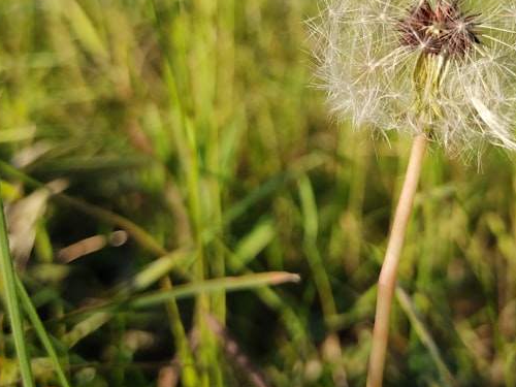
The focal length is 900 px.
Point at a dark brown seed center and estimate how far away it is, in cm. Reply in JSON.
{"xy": [440, 28], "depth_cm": 15.0}
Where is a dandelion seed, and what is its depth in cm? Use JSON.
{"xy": [436, 41], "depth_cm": 15.0}
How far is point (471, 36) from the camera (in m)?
0.152
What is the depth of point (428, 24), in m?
0.151
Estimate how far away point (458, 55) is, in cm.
15.0
